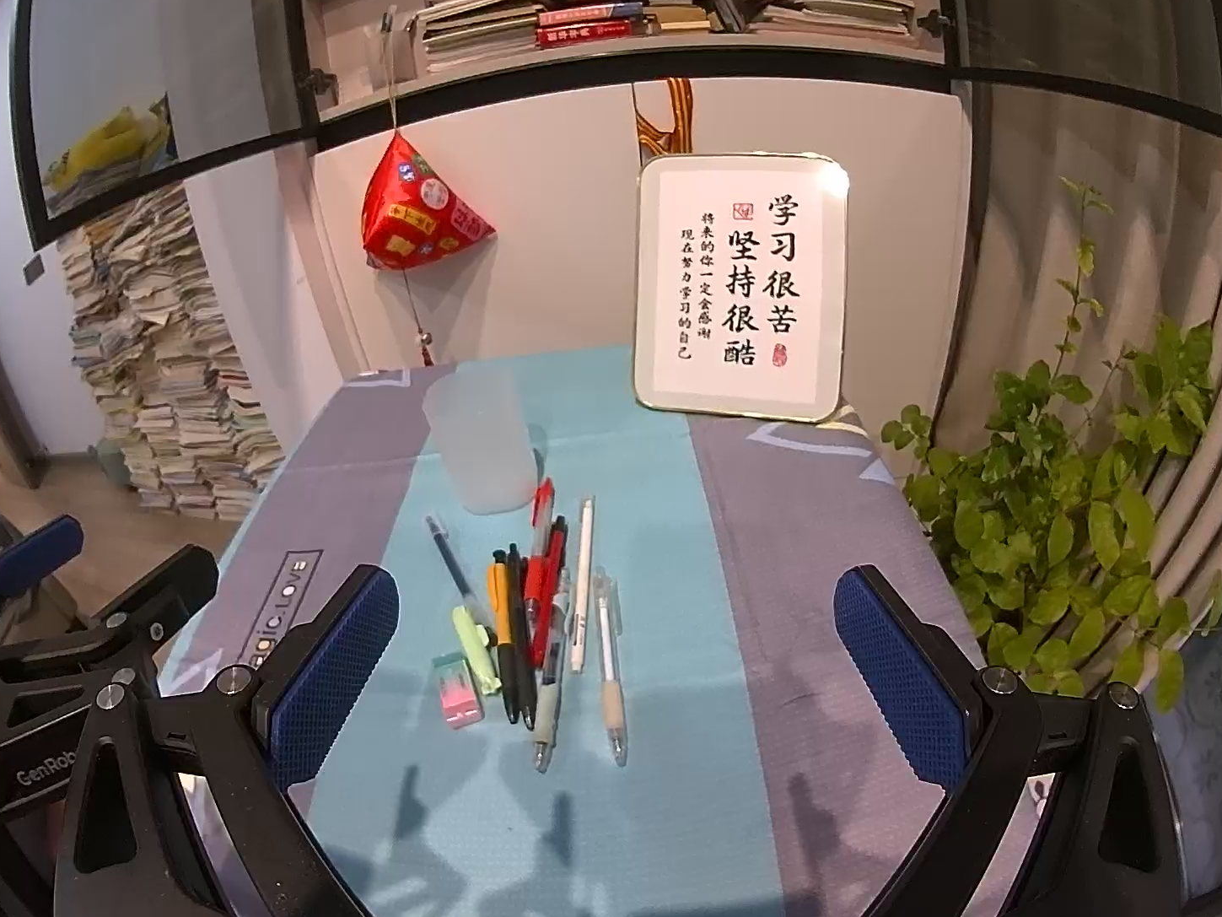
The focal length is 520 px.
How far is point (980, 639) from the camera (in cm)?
46.0
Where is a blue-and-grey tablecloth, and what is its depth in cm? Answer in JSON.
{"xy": [791, 558], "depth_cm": 32.6}
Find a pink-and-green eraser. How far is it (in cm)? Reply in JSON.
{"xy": [458, 689], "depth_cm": 25.8}
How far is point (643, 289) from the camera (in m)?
0.473
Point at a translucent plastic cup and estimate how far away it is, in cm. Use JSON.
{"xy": [481, 442], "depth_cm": 35.8}
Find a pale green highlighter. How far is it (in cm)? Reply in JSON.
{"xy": [476, 639], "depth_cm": 28.9}
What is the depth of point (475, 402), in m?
0.343
